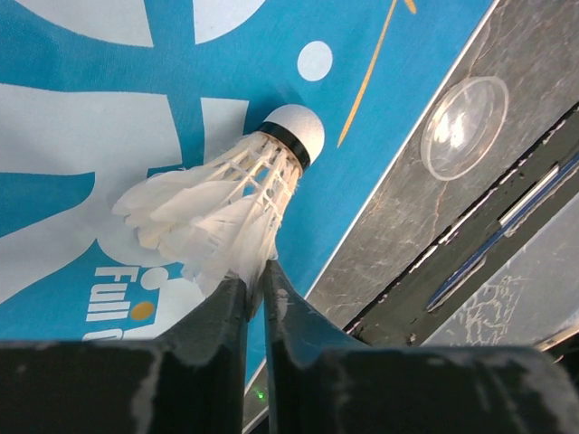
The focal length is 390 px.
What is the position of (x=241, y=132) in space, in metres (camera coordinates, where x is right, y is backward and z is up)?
(-0.020, -0.161, 0.035)

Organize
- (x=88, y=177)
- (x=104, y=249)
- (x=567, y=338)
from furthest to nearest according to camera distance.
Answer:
1. (x=567, y=338)
2. (x=104, y=249)
3. (x=88, y=177)

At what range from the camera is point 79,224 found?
0.451ft

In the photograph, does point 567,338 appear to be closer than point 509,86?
No

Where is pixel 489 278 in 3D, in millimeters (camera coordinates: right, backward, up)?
(196, -398, -61)

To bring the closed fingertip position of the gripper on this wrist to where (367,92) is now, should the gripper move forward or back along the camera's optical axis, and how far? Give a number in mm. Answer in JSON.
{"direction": "forward", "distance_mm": 30}

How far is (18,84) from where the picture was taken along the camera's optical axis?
0.335 ft

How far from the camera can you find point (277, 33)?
14.7 centimetres

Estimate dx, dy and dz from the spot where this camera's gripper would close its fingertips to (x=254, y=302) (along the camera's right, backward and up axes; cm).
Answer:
(0.1, 1.7, -1.0)

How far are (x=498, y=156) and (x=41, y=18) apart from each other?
0.294 m

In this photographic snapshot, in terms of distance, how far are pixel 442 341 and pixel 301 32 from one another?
0.370 m

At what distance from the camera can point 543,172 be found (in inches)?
13.59

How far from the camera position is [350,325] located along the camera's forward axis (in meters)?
0.313

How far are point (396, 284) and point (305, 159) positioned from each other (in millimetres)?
196

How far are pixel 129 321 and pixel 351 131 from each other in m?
0.138

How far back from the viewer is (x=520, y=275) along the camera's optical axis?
1.441 ft

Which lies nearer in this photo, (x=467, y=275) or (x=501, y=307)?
(x=467, y=275)

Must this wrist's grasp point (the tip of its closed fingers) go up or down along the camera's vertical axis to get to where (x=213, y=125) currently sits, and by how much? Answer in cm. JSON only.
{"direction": "up", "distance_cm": 5.5}

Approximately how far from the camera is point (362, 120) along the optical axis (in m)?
0.185

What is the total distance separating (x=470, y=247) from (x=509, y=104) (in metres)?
0.127

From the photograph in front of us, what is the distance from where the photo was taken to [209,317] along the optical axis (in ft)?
0.291

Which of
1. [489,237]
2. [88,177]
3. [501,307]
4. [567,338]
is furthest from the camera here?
[567,338]

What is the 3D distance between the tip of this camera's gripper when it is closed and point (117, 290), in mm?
68

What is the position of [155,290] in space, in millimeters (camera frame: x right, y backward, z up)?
(-64, -181, -35)

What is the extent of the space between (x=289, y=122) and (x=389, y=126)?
65 mm

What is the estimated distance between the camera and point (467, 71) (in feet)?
0.758

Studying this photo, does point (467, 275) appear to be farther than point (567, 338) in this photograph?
No
